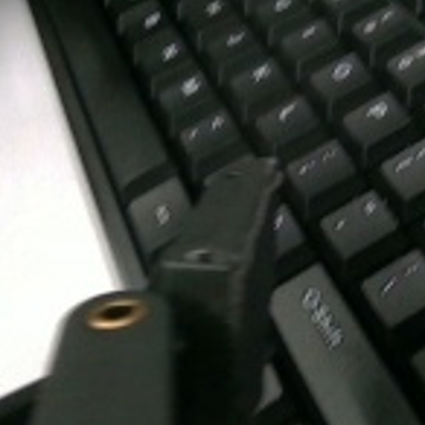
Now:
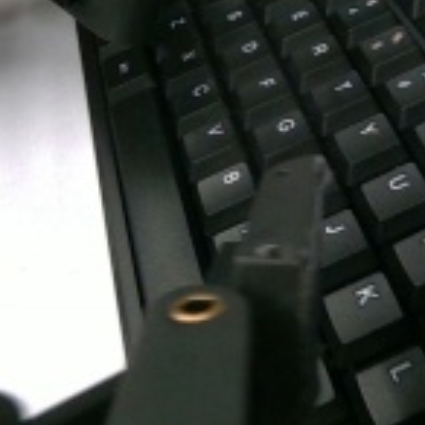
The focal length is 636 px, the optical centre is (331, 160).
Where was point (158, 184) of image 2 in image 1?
[94, 39]
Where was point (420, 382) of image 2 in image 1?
[304, 118]
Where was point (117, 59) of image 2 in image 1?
out of view
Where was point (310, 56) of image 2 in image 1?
out of view
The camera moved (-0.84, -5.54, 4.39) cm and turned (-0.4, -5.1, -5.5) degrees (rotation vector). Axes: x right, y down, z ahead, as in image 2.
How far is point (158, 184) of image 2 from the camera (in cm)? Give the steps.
In image 1: (94, 39)
Lens distortion: small
With the camera's turn undone = (94, 39) rotated by (0.4, 5.1, 5.5) degrees = (169, 19)
Disparity in y = 19 - 184 = -165 px
Pixels from centre = 19 - 160 = -141 px
Depth = (focal length * move down - pixels from centre * move ahead) / disparity = (636 * (-5.54) - (-141) * 4.39) / (-165) = (-3523.44 - (-618.99)) / (-165) = -2904.45 / (-165) = 17.6 cm
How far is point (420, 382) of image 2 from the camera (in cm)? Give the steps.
In image 1: (304, 118)
Lens distortion: small
With the camera's turn undone = (304, 118) rotated by (0.4, 5.1, 5.5) degrees = (365, 114)
Disparity in y = 114 - 382 = -268 px
Pixels from centre = 114 - 160 = -46 px
Depth = (focal length * move down - pixels from centre * move ahead) / disparity = (636 * (-5.54) - (-46) * 4.39) / (-268) = (-3523.44 - (-201.94)) / (-268) = -3321.5 / (-268) = 12.4 cm
